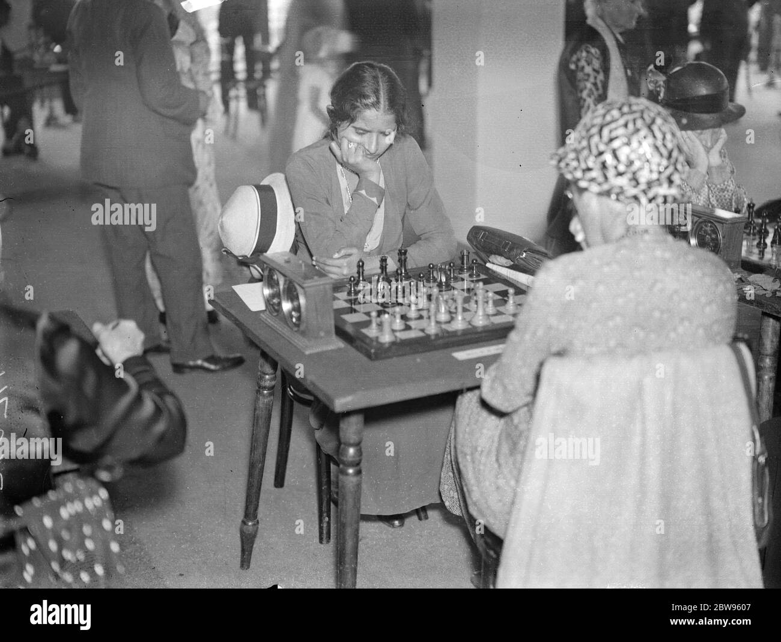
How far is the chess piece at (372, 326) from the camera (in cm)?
243.0
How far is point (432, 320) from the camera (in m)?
2.434
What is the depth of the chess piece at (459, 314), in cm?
248.0
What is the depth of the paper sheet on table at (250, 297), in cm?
290.0
